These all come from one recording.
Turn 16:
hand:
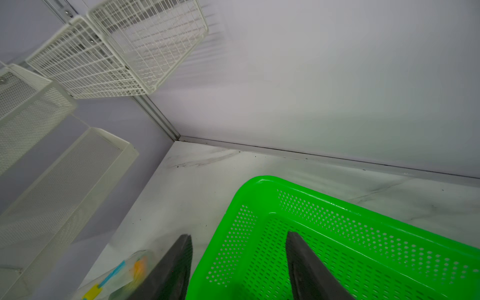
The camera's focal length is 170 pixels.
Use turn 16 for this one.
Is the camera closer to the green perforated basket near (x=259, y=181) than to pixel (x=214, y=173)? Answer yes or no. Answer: Yes.
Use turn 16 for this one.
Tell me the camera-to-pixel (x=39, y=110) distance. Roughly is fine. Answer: About 29 cm.
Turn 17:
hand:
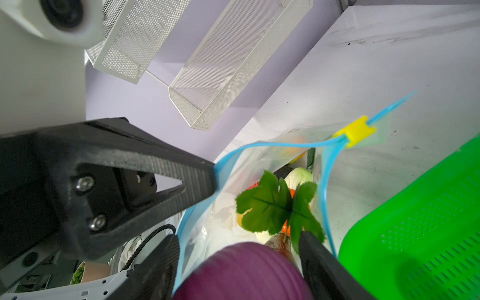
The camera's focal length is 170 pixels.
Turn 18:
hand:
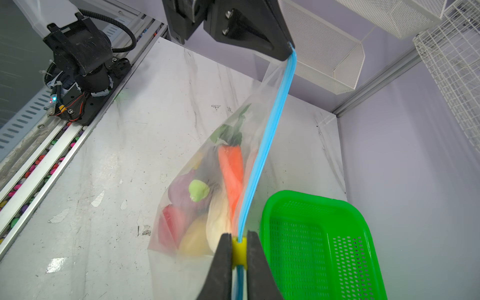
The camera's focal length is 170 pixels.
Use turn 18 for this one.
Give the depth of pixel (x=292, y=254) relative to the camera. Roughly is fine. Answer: About 40 cm.
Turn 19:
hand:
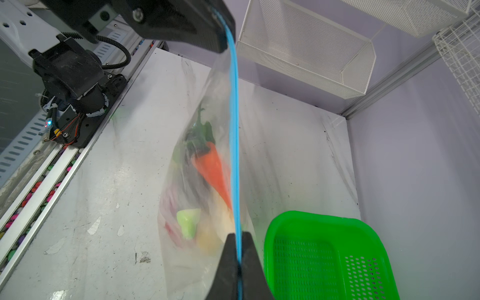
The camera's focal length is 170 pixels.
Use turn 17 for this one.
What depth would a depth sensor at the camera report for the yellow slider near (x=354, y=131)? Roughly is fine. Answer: About 9 cm.
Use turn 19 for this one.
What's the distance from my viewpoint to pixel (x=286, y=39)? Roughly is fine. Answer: About 46 cm.
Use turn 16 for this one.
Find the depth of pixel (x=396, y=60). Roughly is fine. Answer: About 22 cm.
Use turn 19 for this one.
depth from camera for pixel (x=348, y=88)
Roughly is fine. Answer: About 40 cm.
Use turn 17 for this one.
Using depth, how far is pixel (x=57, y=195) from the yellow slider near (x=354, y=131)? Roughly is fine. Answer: About 15 cm.
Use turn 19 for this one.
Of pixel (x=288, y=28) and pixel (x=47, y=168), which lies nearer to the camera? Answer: Pixel (x=47, y=168).
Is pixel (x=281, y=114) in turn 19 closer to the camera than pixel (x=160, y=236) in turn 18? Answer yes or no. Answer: No.
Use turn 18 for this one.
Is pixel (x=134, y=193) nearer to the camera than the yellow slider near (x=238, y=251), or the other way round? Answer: The yellow slider near (x=238, y=251).
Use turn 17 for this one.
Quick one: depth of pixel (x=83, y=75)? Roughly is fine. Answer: About 11 cm.
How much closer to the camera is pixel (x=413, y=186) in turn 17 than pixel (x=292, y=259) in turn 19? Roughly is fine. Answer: 22 cm.
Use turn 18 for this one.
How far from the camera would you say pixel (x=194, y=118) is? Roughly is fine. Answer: About 47 cm.
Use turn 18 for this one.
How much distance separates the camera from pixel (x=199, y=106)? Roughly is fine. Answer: About 49 cm.
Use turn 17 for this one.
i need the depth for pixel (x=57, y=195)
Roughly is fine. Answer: About 8 cm.
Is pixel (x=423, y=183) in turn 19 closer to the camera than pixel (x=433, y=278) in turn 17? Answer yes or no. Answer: No.
